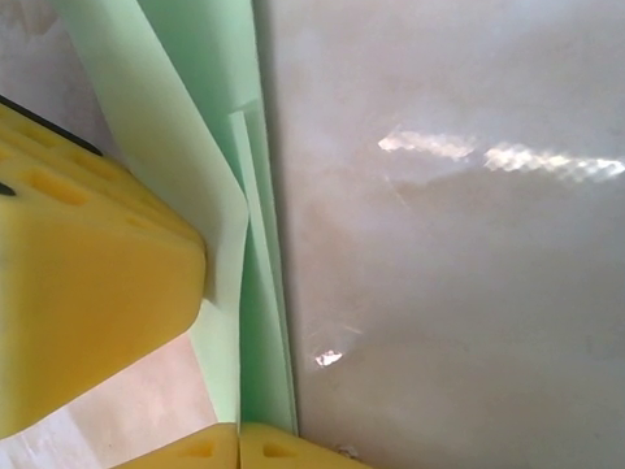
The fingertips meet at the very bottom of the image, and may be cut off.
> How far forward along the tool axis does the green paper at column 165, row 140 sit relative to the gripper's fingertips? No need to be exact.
approximately 3 cm
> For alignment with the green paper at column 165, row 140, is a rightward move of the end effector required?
no
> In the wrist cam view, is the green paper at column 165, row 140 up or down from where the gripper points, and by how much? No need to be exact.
5 cm up
